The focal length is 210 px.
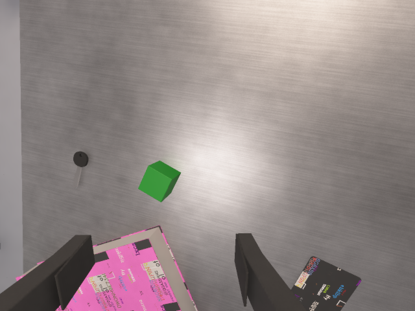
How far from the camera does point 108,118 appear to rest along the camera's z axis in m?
0.243

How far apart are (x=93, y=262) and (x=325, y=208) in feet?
0.688

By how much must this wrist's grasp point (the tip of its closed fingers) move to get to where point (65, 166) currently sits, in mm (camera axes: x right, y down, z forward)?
(-156, -47, 130)

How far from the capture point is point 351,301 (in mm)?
221

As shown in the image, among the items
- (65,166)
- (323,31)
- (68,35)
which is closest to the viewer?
(323,31)

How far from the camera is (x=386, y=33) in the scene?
0.175m

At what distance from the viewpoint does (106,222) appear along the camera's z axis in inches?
10.60

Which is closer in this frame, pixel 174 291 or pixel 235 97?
pixel 235 97

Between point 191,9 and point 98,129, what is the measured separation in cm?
16.8

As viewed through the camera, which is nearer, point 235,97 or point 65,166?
point 235,97

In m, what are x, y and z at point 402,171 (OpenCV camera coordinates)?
(0.180, 0.015, 0.191)

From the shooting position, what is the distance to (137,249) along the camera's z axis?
23.0cm

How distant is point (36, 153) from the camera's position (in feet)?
0.896

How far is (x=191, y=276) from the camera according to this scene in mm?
257

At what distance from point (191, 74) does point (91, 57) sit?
0.393ft

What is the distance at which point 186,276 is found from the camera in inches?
10.17

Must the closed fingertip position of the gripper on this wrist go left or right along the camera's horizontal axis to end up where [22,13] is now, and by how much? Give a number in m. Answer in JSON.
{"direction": "left", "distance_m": 0.189}

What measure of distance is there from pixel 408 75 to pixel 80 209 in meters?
0.383

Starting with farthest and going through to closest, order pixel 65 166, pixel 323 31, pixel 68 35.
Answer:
pixel 65 166, pixel 68 35, pixel 323 31

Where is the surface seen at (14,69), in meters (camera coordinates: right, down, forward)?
(-1.081, -0.481, 1.154)

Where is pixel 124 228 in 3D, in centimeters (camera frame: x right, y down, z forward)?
(-10.7, 9.4, 26.5)

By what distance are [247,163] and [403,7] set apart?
0.184 metres

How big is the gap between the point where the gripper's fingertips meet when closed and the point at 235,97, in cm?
15.2

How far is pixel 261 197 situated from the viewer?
22.2cm

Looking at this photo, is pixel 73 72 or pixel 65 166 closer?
pixel 73 72

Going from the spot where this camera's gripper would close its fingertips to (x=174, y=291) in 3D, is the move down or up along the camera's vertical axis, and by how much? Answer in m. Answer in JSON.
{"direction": "down", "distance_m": 0.095}

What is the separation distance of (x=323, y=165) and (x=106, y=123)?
242 millimetres
